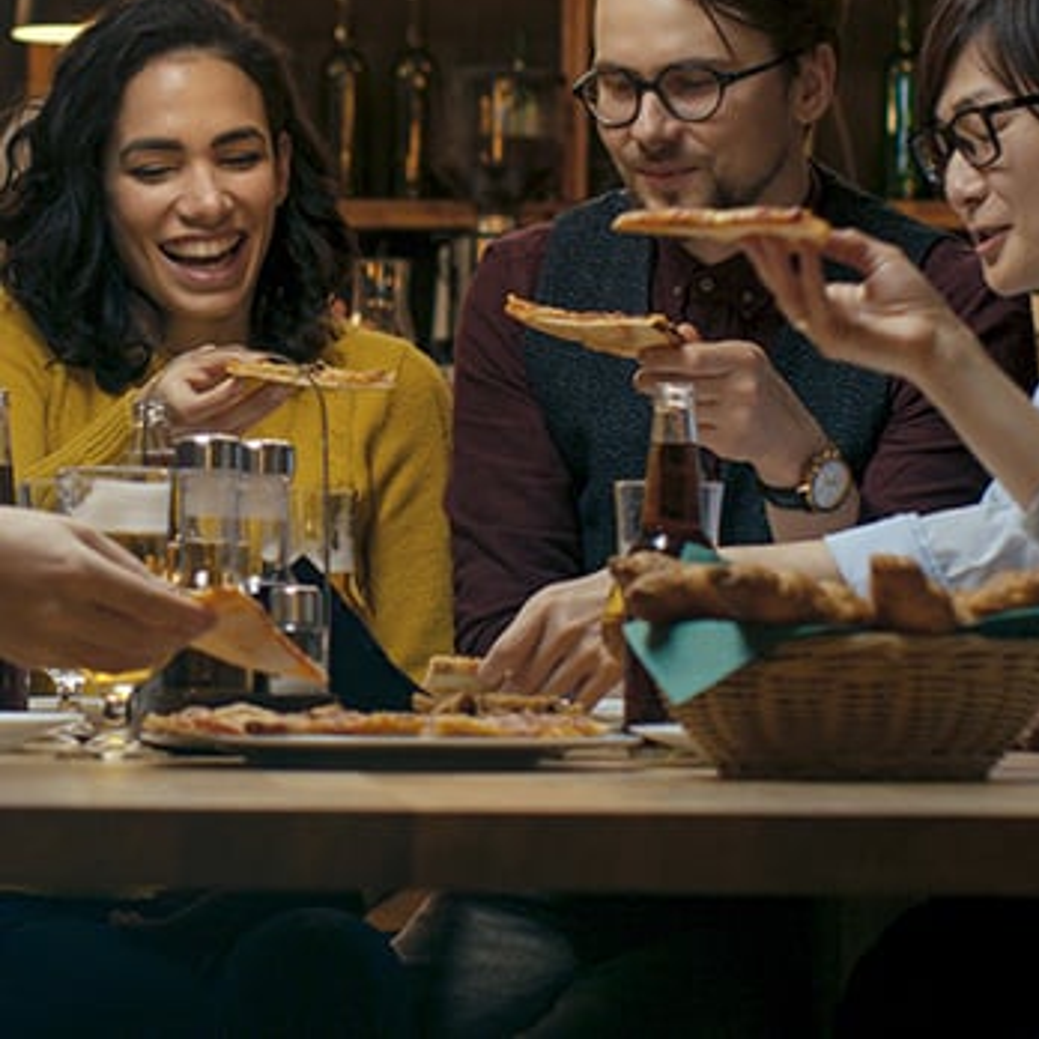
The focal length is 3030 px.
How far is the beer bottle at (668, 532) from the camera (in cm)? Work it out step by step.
Edge pixels: (692, 390), (647, 722)
Physical size ≈ 25.0 cm
Size in the image = √((692 − 647)² + (722 − 390)²) = 335 px
Depth = focal length × physical size ÷ size in the image = 3030 × 25.0 ÷ 335 = 226.1 cm
